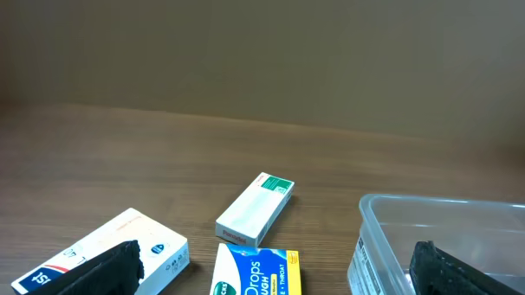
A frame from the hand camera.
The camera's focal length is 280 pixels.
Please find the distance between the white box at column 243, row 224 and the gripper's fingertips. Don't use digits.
Twenty-two centimetres
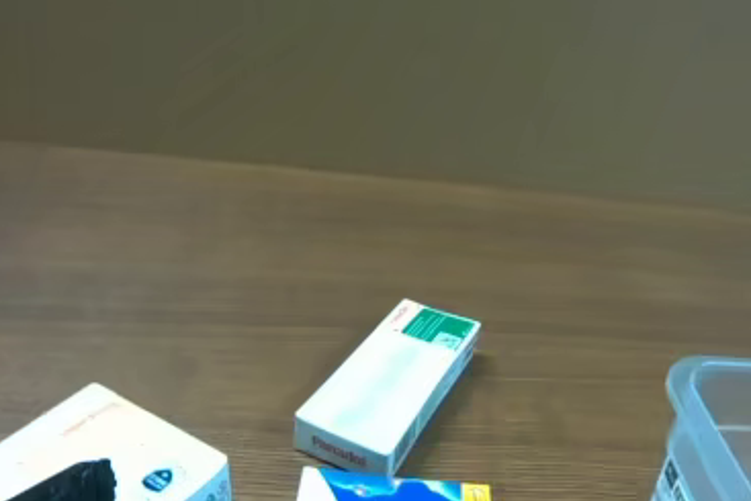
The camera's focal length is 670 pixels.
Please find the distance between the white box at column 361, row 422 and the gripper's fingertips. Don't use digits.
Twenty-two centimetres
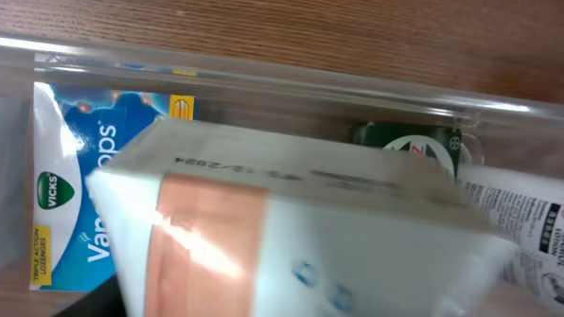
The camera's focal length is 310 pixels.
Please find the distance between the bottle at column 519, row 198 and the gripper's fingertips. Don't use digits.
Fourteen centimetres
